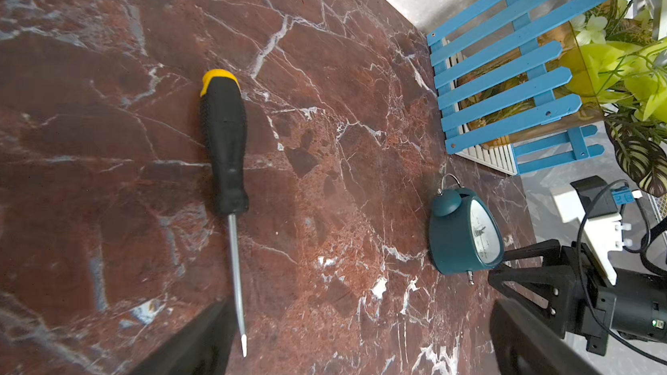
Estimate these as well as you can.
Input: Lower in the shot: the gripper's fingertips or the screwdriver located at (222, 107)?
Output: the gripper's fingertips
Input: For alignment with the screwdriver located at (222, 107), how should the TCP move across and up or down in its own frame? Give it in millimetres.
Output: 84 mm to the left, 42 mm up
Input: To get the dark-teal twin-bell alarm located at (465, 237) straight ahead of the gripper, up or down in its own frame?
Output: down
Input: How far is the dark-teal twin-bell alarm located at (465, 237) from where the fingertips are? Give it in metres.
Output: 0.228 m
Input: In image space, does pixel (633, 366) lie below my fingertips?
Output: yes
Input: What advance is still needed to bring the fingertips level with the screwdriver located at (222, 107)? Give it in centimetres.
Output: 9.9 cm
